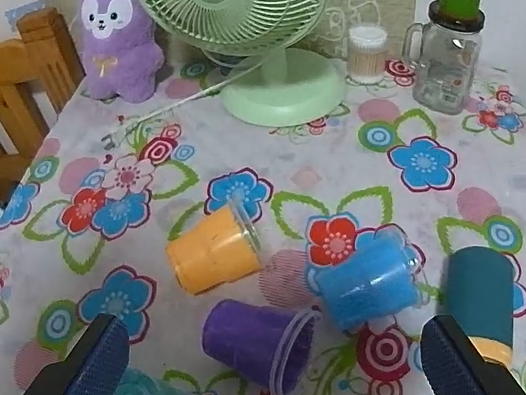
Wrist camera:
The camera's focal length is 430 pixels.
Q: To slide the purple plush away from the centre of the photo, which side of it should I push, left or right?
(A) right
(B) left
A: A
Q: For someone standing across from the camera and looking straight back at it, is the blue cup seen at column 372, row 283 to the right or left of the purple cup seen at column 267, row 343?
(A) left
(B) right
A: A
Q: Numbering them 1 and 2 from the right in this photo, which gets number 1, the purple cup seen at column 267, row 343 or the blue cup seen at column 372, row 283?
(A) the purple cup
(B) the blue cup
A: B
Q: If the purple plush and the orange cup seen at column 220, row 252 swapped places, would the purple plush look smaller to the camera afterward?
(A) no
(B) yes
A: A
Q: If I'm facing the camera, should I look to my left or right of the purple plush to find the orange cup seen at column 220, row 252?
(A) right
(B) left
A: B
Q: A robot must accept the correct claim about distance to the camera. Which does it accept: the blue cup seen at column 372, row 283 is nearer or the purple plush is nearer?
(A) the purple plush is nearer
(B) the blue cup is nearer
A: B
